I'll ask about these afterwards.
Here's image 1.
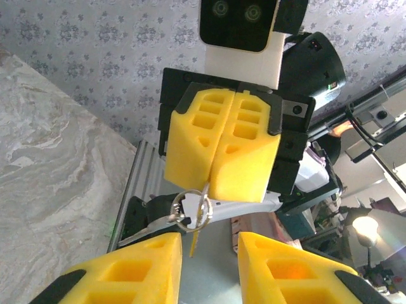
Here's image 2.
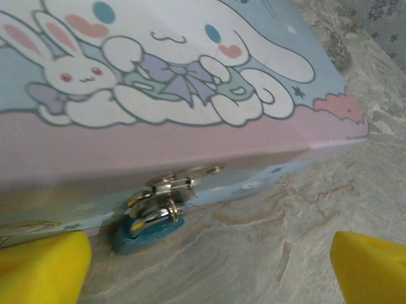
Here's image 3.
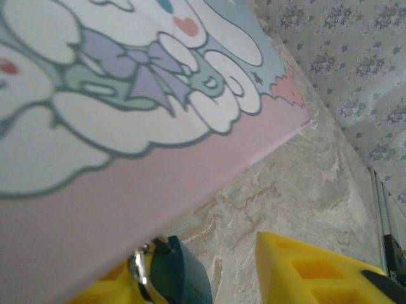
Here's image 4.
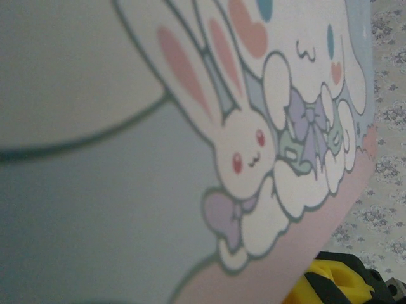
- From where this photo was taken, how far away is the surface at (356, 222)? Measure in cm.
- Looks like 56.6cm.
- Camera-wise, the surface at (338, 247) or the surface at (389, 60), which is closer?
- The surface at (389, 60) is in front.
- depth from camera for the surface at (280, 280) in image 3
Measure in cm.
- Close to 6.4cm.
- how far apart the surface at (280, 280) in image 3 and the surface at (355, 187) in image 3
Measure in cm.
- roughly 39.9cm
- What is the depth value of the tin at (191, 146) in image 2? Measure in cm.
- Approximately 5.7cm.
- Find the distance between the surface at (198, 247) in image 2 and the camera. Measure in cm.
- 12.4cm, roughly.
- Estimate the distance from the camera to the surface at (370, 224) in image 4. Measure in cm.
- Approximately 55.4cm.
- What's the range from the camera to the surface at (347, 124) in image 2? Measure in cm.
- The depth is 9.7cm.
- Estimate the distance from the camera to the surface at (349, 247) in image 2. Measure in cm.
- Roughly 8.1cm.
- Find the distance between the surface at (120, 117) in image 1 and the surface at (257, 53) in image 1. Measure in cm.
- Around 60.6cm.
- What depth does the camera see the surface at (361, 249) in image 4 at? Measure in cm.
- Maybe 56.7cm.
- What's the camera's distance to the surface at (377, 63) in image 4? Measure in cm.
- 51.2cm or so.
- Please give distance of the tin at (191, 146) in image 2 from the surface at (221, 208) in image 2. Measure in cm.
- 9.0cm or so.
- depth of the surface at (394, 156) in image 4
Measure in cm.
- I'd estimate 52.0cm.
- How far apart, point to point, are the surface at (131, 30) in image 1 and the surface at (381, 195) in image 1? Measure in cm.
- Around 430.3cm.
